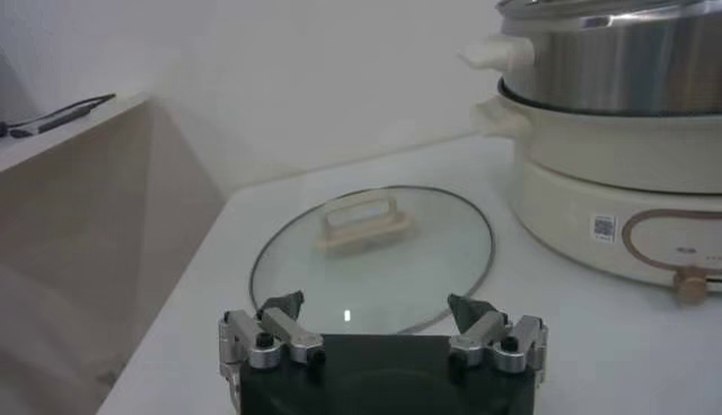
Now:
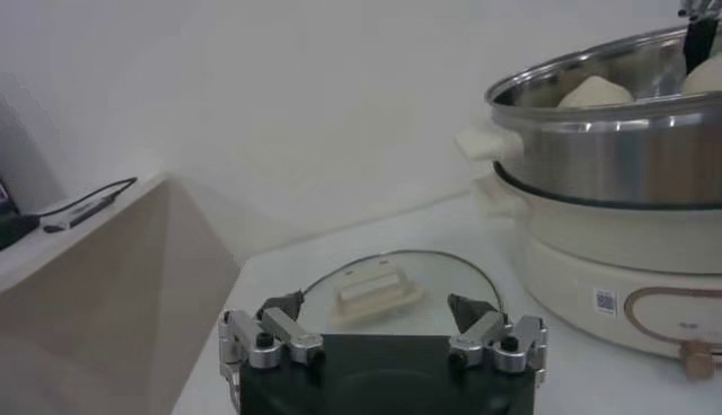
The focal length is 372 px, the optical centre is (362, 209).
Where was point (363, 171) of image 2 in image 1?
[359, 104]
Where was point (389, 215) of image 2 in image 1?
[383, 154]
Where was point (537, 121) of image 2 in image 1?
[552, 20]
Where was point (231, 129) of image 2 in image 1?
[219, 48]
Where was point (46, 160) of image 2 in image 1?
[16, 71]
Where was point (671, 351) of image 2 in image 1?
[666, 278]
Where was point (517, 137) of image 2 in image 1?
[528, 42]
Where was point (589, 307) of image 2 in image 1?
[586, 234]
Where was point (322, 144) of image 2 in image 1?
[316, 71]
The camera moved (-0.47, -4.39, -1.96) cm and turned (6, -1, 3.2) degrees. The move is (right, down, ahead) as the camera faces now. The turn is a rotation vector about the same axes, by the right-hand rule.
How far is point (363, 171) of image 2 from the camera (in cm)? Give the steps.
Same point in image 1: (359, 104)
Lens distortion: small
Without the rotation = (359, 104) rotated by (-6, 1, -3.2) degrees = (361, 145)
Disparity in y = 145 - 171 = -26 px
Pixels from centre = 145 - 209 = -64 px
Depth = (focal length * move down - pixels from centre * move ahead) / disparity = (372 * (-4.39) - (-64) * (-1.96)) / (-26) = (-1633.08 - 125.44) / (-26) = -1758.52 / (-26) = 67.6 cm
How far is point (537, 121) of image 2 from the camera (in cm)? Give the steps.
Same point in image 1: (552, 20)
Lens distortion: small
Without the rotation = (552, 20) rotated by (-6, 1, -3.2) degrees = (542, 55)
Disparity in y = 55 - 121 = -66 px
Pixels from centre = 55 - 209 = -154 px
Depth = (focal length * move down - pixels from centre * move ahead) / disparity = (372 * (-4.39) - (-154) * (-1.96)) / (-66) = (-1633.08 - 301.84) / (-66) = -1934.92 / (-66) = 29.3 cm
